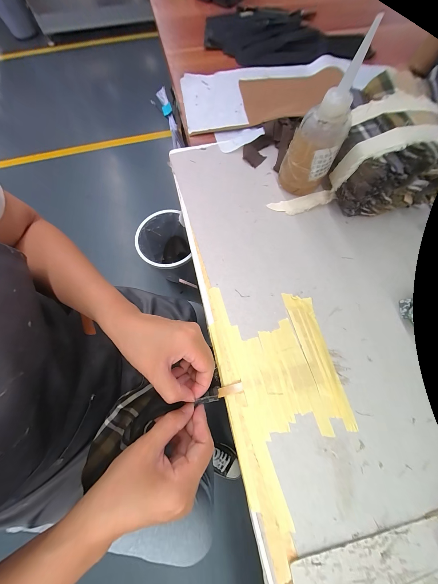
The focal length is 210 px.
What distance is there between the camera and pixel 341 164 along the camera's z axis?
28.7 centimetres

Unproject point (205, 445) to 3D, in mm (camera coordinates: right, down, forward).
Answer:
(-12, 145, 194)

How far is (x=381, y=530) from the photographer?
20.0 cm

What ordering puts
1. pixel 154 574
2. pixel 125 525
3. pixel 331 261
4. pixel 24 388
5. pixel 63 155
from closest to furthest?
1. pixel 125 525
2. pixel 24 388
3. pixel 331 261
4. pixel 154 574
5. pixel 63 155

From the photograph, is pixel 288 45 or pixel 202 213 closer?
pixel 202 213

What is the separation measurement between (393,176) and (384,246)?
9.8 centimetres

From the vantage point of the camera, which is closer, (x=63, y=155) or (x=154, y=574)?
(x=154, y=574)

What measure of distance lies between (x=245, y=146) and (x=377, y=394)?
414 millimetres

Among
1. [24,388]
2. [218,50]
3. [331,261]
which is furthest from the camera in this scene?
[218,50]

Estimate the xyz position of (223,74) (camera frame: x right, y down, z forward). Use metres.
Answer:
(0.009, -0.450, 0.425)

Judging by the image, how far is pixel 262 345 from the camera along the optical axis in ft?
0.83

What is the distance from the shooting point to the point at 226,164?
1.140ft

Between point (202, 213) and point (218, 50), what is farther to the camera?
point (218, 50)

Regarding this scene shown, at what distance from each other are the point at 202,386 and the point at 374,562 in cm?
22.3

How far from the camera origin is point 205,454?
0.19 metres

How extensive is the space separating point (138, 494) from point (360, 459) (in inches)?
8.76

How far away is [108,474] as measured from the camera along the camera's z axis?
17.6 centimetres

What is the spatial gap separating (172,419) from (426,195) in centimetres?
43.5

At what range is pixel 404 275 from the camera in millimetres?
292

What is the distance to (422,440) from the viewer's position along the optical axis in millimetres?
227

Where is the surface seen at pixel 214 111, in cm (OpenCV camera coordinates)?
(-0.8, -33.7, 38.5)

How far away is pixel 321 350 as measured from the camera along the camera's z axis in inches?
9.98

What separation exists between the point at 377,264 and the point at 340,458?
9.90 inches
